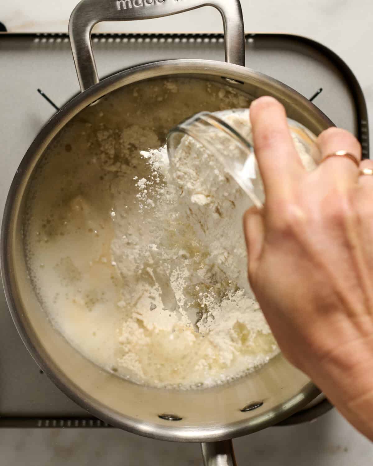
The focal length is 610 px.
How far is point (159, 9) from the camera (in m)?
0.411
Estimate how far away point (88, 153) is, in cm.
46.2
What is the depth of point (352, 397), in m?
0.326
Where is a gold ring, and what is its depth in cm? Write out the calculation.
Position in the image: (342, 155)
Endpoints: (325, 155), (356, 158)
Span in the image = √((356 − 325)² + (158 − 155)²) = 31 px
Real span ≈ 1.7 cm
Depth = focal length × real span ÷ span in the image = 610 × 1.7 ÷ 31 = 33.5 cm
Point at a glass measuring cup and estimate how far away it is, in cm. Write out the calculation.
Position in the image: (234, 146)
Endpoints: (171, 129), (315, 159)
Span in the image = √((315 − 171)² + (159 − 129)²) = 147 px
Real span ≈ 8.5 cm
Depth = focal length × real span ÷ span in the image = 610 × 8.5 ÷ 147 = 35.3 cm
